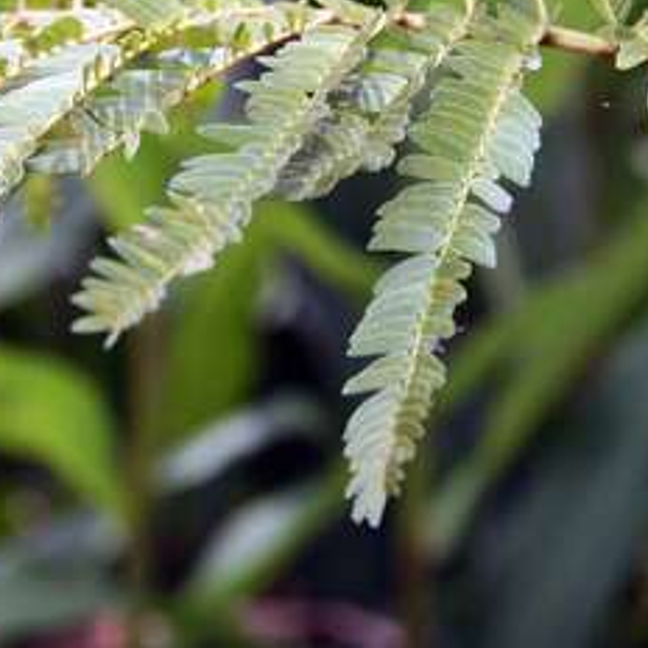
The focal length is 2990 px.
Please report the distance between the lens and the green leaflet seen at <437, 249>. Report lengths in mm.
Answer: Approximately 459 mm
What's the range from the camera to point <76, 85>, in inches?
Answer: Approximately 18.4 in
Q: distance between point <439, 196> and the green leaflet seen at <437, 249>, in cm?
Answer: Approximately 0.9 cm
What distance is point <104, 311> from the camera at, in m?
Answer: Approximately 0.453 m
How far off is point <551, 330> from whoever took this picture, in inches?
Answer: Approximately 31.6 in
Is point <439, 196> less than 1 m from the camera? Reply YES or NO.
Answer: YES
